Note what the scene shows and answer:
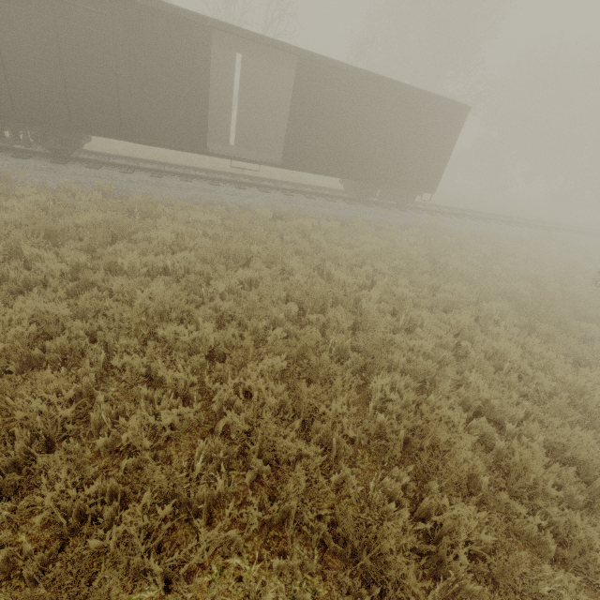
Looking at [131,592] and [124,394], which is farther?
[124,394]

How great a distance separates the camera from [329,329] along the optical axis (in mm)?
5418

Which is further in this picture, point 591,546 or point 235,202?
point 235,202

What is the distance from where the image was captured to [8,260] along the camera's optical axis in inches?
237

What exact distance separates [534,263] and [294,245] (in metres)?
10.5

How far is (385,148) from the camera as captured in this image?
41.4ft

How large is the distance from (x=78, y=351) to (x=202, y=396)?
1909 millimetres

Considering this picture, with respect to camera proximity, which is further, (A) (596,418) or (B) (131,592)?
(A) (596,418)

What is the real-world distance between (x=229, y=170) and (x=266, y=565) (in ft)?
58.0

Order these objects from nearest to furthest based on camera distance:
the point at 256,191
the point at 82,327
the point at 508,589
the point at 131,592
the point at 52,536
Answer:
the point at 131,592, the point at 52,536, the point at 508,589, the point at 82,327, the point at 256,191

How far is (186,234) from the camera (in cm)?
759

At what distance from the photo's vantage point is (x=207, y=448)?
3.33 m

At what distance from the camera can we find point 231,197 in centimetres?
1143

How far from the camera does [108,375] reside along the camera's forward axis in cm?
420

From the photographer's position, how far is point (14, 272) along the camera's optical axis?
5.14 meters

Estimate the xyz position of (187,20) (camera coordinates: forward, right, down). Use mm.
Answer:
(8641, -3254, -8060)

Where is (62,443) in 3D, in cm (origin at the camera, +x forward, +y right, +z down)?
(314, -249, 151)

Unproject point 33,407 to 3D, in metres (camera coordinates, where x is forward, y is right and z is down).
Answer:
(3.03, -2.70, 1.09)

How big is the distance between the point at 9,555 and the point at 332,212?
40.8ft

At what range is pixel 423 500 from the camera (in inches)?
141

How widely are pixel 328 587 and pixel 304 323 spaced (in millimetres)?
4079

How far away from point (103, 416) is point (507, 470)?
16.3 feet

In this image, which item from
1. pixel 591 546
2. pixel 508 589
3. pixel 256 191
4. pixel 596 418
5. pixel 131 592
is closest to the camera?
pixel 131 592
